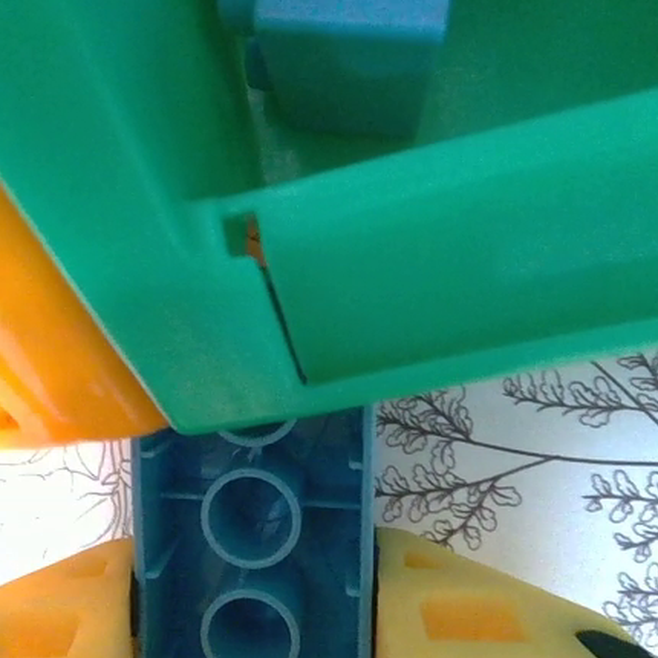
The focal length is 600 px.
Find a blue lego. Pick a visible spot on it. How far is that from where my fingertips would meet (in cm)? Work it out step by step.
Where the fingertips would meet: pixel (250, 566), depth ≈ 9.3 cm
Blue lego: pixel (254, 524), depth ≈ 8.8 cm
Ahead = object depth − fingertip depth = 8.8 − 9.3 = -0.5 cm
Right of the fingertips ≈ 0.1 cm
Down from the fingertips ≈ -0.8 cm
Straight-line distance = √(ahead² + right² + down²) = √((-0.5)² + 0.1² + (-0.8)²) = 0.9 cm
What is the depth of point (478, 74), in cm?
8.7
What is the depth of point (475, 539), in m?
0.093
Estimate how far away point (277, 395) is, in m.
0.060
